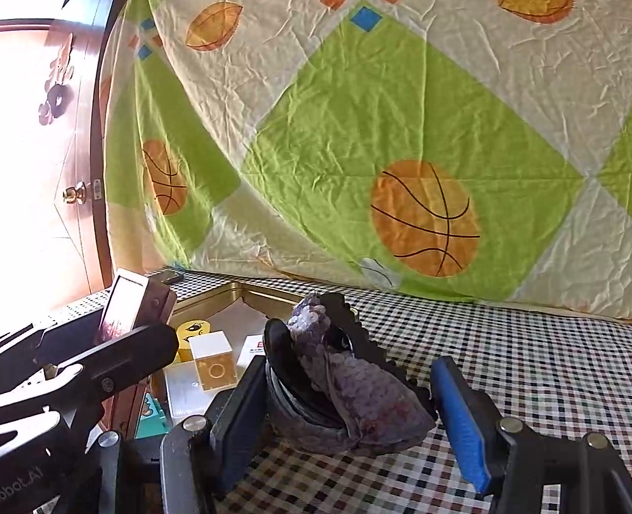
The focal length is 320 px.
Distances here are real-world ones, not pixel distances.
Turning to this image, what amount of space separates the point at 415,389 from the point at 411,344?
26.3 centimetres

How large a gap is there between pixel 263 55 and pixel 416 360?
508 millimetres

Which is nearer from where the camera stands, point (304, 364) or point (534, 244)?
point (304, 364)

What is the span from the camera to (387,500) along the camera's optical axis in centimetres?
14.8

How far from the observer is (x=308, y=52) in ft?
1.366

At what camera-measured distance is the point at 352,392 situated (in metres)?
0.091

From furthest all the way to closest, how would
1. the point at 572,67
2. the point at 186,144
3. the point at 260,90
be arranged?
the point at 186,144 → the point at 260,90 → the point at 572,67

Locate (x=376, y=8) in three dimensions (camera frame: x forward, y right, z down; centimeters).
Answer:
(35.9, 7.7, -37.7)

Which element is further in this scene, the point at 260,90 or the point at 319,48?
the point at 260,90

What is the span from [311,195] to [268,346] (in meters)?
0.391

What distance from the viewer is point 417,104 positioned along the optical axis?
0.375 meters

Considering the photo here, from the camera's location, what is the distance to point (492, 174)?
35.6 cm

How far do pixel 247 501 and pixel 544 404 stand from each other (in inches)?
10.14

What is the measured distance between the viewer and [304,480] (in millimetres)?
168

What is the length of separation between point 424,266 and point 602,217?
0.907ft

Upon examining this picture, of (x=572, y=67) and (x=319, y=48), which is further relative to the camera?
(x=319, y=48)

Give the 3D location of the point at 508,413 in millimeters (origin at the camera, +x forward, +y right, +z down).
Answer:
(207, 162, 132)

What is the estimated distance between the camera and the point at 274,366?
9.8 cm

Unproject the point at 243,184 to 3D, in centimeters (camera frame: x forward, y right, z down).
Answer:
(54.0, -13.0, -12.8)

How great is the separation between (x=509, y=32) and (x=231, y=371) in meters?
0.525

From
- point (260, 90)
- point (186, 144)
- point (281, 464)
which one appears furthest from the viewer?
point (186, 144)

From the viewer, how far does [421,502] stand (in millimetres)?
142

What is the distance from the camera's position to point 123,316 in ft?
0.387
